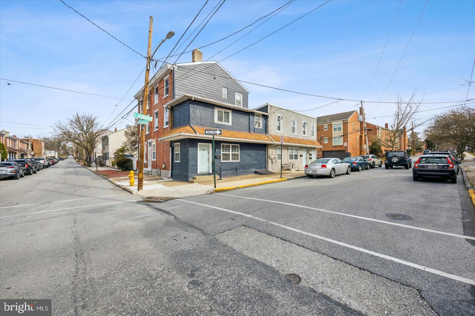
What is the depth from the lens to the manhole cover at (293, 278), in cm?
299.4
